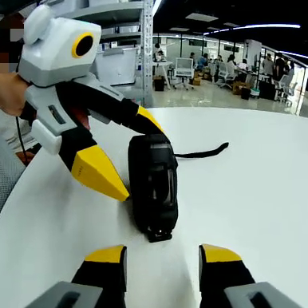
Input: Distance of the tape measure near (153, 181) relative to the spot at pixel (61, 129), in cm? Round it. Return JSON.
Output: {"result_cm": 9}
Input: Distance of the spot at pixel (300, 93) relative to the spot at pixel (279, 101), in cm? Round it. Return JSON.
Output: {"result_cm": 114}
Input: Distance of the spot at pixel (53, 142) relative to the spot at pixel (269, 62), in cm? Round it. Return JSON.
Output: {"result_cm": 600}
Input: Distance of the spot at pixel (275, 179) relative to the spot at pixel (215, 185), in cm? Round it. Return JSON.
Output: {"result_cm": 12}
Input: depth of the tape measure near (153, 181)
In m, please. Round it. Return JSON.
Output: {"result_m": 0.14}
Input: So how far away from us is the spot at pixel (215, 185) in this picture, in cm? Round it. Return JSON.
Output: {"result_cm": 23}
